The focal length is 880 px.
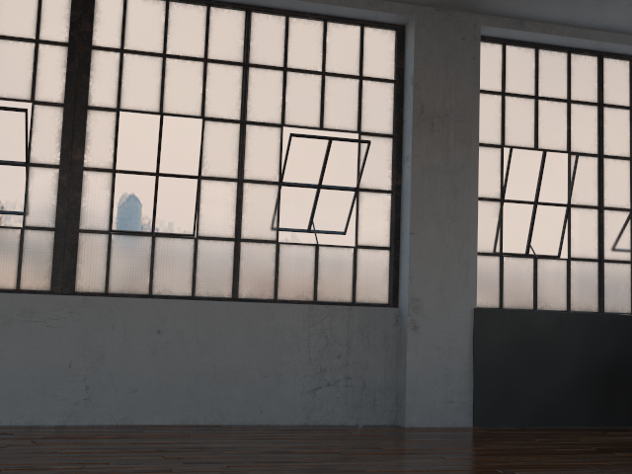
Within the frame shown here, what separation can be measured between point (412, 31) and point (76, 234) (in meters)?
2.99

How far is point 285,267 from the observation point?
6.66m

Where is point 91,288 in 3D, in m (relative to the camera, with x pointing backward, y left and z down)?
(-6.33, 1.59, 0.37)

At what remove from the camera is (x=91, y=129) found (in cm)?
643

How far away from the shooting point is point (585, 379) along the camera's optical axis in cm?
685

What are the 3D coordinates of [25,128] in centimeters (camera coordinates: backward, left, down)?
(-612, 199, -74)

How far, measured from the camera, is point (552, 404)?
6.76 m

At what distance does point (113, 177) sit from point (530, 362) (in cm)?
346

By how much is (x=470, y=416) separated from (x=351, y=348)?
1.05 m

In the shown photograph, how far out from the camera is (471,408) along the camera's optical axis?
663 centimetres

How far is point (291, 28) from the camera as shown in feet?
22.5

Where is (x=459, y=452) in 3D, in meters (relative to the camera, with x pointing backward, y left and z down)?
(-5.22, -0.86, 1.29)

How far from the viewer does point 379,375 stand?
667 cm

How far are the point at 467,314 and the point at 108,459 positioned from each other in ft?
10.1

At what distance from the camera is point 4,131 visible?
6115 millimetres

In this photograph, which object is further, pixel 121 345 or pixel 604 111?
pixel 604 111

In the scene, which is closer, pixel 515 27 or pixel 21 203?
pixel 21 203

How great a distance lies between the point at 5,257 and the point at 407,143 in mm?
3061

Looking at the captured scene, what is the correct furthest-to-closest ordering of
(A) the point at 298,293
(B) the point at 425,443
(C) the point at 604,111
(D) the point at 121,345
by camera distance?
(C) the point at 604,111
(A) the point at 298,293
(D) the point at 121,345
(B) the point at 425,443

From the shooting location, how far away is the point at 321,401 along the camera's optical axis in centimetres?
655

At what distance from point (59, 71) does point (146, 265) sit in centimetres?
153

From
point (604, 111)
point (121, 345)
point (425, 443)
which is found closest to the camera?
point (425, 443)

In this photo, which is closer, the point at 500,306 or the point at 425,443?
the point at 425,443
